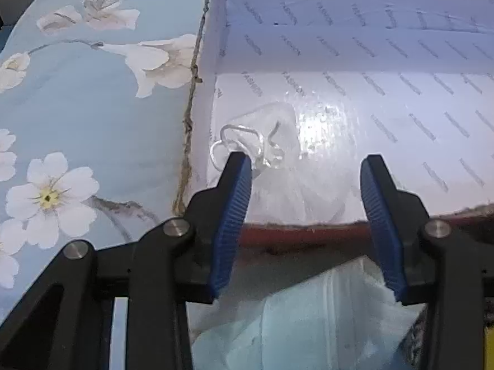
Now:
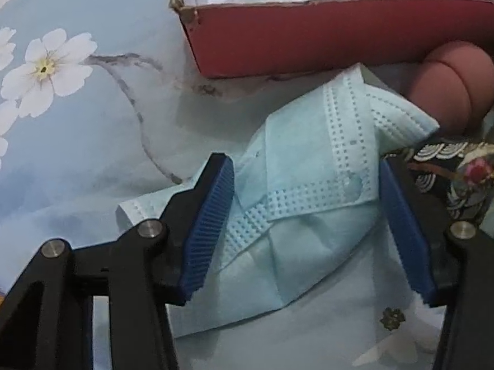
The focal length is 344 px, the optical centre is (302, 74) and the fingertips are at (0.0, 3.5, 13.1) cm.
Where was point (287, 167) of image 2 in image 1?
[283, 359]
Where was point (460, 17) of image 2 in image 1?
[454, 219]
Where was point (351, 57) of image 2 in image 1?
[343, 243]
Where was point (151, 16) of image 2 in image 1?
[152, 159]
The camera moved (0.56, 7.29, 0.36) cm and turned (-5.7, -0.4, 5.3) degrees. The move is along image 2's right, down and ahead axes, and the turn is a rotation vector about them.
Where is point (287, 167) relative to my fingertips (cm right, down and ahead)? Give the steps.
In image 1: (283, 359)
Lens distortion: too large to triangulate
Estimated depth ≈ 10.9 cm
Right of the camera = (x - centre x) × depth / focal length = (287 - 302) × 10.9 / 344 = -0.5 cm
Down from the camera = (y - centre y) × depth / focal length = (167 - 74) × 10.9 / 344 = 2.9 cm
Offset = (right, down, depth) - fingertips = (-0.5, 2.9, 10.9) - (0.0, 3.5, 13.1) = (-0.5, -0.6, -2.2) cm
If I closed now, would that point be between the fingertips? yes
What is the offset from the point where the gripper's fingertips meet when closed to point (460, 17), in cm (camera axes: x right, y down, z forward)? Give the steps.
In image 1: (454, 219)
Lens distortion: too large to triangulate
Estimated depth ≈ 13.6 cm
Right of the camera ≈ 6.8 cm
Down from the camera ≈ -2.5 cm
Offset = (right, down, depth) - fingertips = (6.8, -2.5, 13.6) - (0.0, 3.5, 13.1) = (6.8, -6.0, 0.5) cm
If I closed now, would that point be between the fingertips? no
